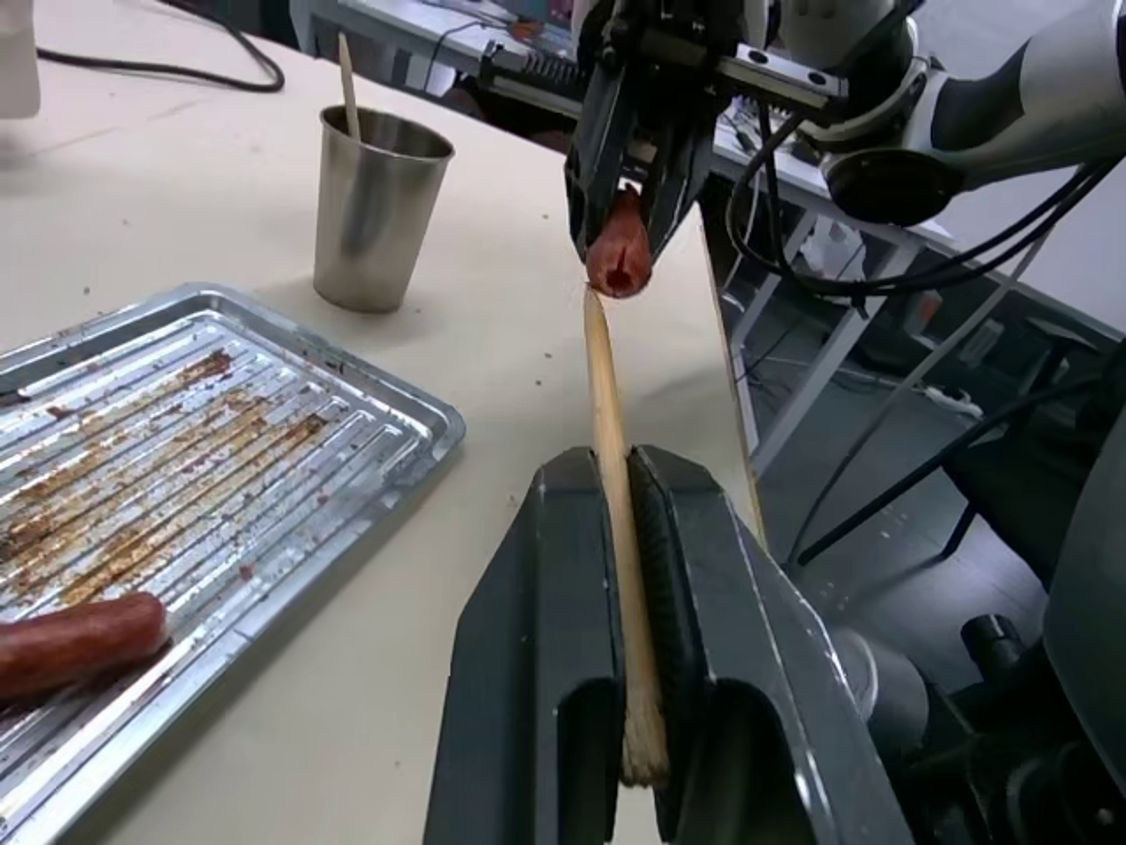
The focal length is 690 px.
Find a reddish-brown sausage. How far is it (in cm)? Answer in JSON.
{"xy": [64, 646], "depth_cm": 16.2}
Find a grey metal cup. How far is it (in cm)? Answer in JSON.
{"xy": [380, 183], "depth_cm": 32.4}
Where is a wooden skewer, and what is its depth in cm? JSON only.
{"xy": [643, 749], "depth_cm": 6.4}
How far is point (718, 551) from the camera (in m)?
0.071
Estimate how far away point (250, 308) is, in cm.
30.6
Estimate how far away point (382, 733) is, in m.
0.186
